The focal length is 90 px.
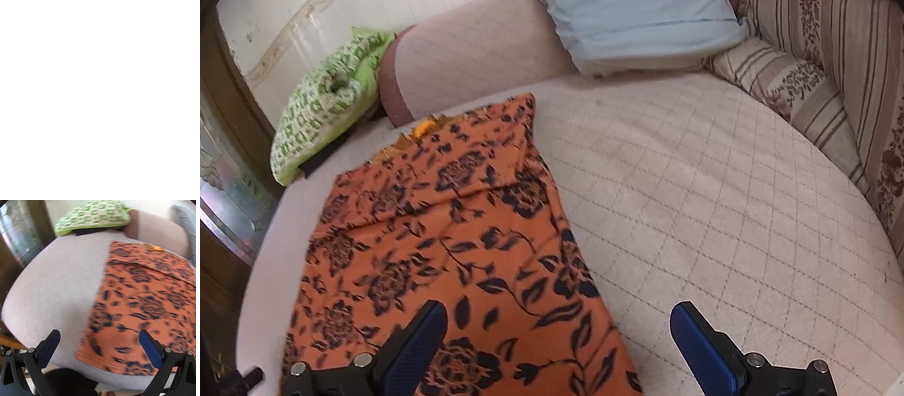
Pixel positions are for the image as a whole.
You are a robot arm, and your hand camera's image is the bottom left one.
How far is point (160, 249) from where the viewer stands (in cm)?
33.8

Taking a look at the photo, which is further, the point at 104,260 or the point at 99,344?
the point at 104,260

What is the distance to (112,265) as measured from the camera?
12.29 inches

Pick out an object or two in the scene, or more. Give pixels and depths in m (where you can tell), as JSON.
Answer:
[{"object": "glass-paned wooden door", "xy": [13, 233]}, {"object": "green checked cushion", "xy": [93, 215]}, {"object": "pale quilted sofa seat", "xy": [57, 293], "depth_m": 0.303}]

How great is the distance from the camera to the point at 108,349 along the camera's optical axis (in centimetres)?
18.3

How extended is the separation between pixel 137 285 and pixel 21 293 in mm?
507

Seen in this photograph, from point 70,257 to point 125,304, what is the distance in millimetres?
346

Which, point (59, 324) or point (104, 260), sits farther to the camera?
point (104, 260)

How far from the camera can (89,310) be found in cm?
25.5

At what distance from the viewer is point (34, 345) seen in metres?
0.213

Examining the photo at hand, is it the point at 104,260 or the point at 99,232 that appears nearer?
the point at 104,260

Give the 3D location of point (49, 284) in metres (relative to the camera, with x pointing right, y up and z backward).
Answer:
(-0.194, 0.054, -0.335)

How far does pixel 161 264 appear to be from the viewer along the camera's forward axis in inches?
11.09

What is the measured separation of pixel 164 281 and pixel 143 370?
273 mm

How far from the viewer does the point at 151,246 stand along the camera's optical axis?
0.365 m

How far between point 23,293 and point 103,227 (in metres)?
0.607

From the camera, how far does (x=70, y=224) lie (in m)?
0.465

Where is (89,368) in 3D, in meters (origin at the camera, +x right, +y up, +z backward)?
(-0.022, -0.164, -0.173)
